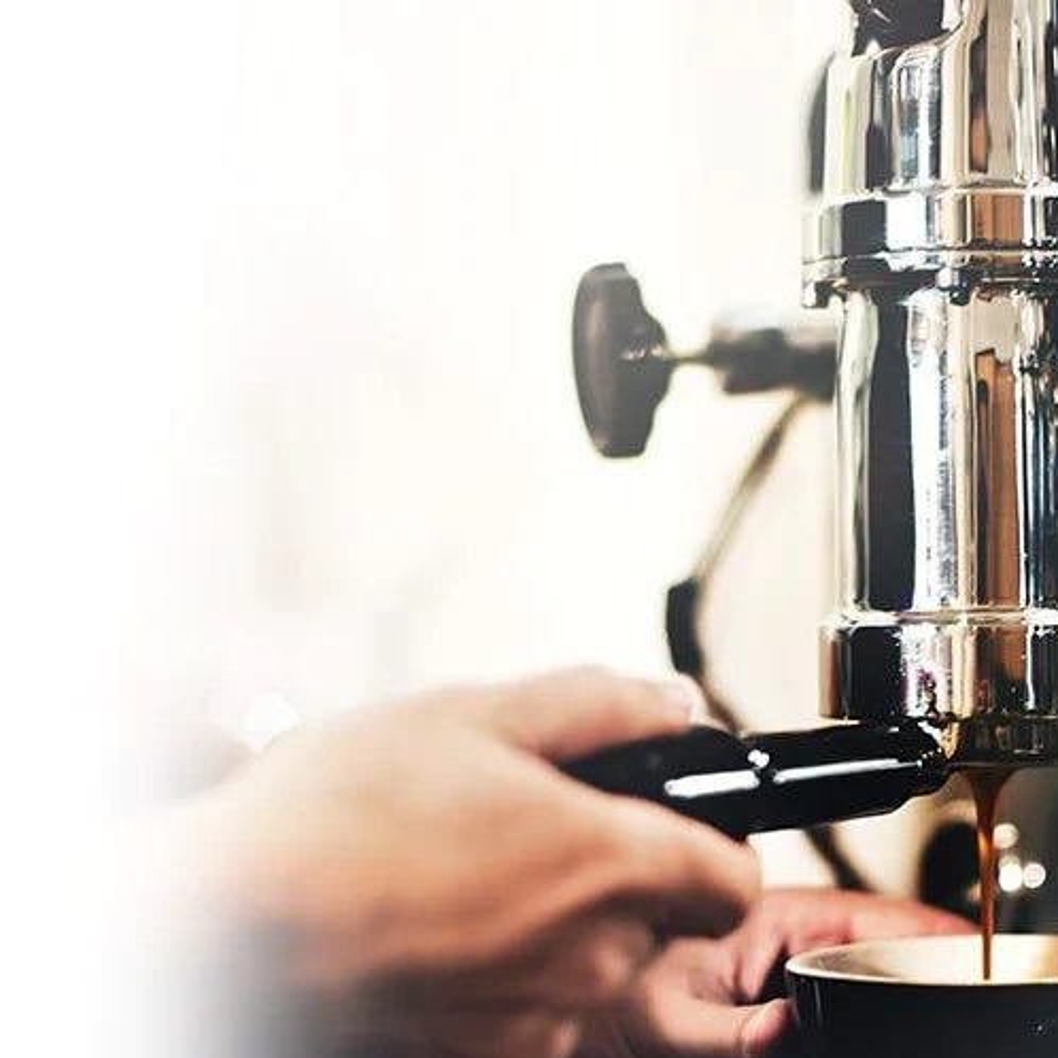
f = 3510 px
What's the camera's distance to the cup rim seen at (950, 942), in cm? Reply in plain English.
Relative to the camera, the cup rim seen at (950, 942) sits at a depth of 83.7 centimetres.
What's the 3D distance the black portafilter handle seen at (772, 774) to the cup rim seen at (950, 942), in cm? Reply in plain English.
The estimated distance from the cup rim seen at (950, 942) to the black portafilter handle seen at (772, 774) is 11.5 centimetres.
